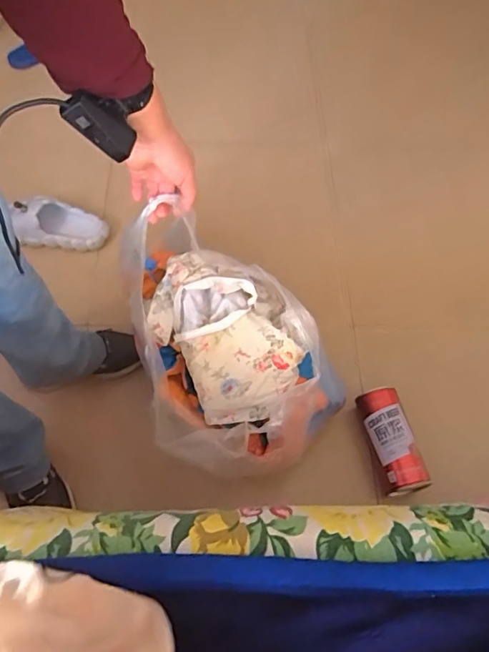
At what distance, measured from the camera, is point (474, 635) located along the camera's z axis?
0.378 meters

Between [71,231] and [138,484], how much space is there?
630 mm

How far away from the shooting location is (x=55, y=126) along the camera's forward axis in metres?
1.392

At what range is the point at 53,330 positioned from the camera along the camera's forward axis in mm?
904

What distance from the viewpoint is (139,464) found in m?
1.117

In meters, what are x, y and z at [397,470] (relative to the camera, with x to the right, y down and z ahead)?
(0.280, 0.264, 0.918)

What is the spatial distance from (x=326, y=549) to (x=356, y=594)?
0.046 metres

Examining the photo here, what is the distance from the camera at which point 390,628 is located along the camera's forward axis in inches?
15.19

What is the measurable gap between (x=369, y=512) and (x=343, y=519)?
0.029m

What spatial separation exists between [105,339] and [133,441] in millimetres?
246

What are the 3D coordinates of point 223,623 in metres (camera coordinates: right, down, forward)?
(-0.016, 0.226, 0.383)

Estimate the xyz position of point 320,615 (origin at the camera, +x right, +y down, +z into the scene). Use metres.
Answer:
(0.060, 0.228, 0.396)

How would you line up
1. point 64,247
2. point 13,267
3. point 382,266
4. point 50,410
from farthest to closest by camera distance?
point 382,266 > point 64,247 > point 50,410 > point 13,267

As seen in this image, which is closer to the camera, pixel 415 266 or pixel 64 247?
pixel 64 247

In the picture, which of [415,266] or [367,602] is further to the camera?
[415,266]

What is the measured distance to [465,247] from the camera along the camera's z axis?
91.00 inches

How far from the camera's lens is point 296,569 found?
1.395 ft

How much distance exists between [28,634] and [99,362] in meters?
0.762

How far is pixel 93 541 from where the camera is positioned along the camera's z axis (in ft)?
1.458

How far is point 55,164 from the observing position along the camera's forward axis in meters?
1.369

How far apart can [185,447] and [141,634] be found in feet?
1.377

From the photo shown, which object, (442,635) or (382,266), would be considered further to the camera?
(382,266)

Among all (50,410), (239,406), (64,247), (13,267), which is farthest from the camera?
(64,247)
